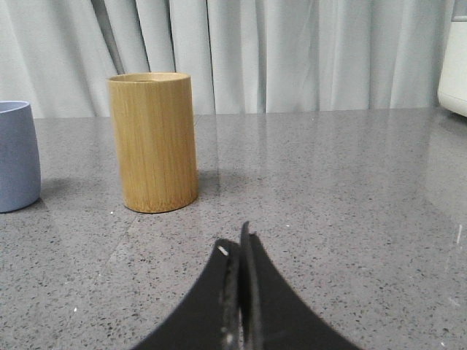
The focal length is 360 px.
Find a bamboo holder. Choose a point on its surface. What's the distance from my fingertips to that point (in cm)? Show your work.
Where the fingertips would meet: at (240, 265), depth ~ 11.7 cm
Bamboo holder: at (152, 142), depth ~ 33.6 cm
Ahead = object depth - fingertip depth = 33.6 - 11.7 = 21.9 cm
Right of the fingertips ~ -7.7 cm
Down from the fingertips ~ -5.4 cm
Distance = sqrt(ahead**2 + right**2 + down**2) = sqrt(21.9**2 + (-7.7)**2 + (-5.4)**2) = 23.8 cm
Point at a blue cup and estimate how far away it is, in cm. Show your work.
Pixel: (18, 154)
Edges: (20, 100), (20, 208)
Span in pixels = 208 - 100 = 108 px
Physical span ~ 11.7 cm
Depth = focal length * physical span / span in pixels = 360 * 11.7 / 108 = 39.0 cm
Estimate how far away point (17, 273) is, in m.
0.28
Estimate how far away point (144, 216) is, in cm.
35.7
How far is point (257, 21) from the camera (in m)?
0.72
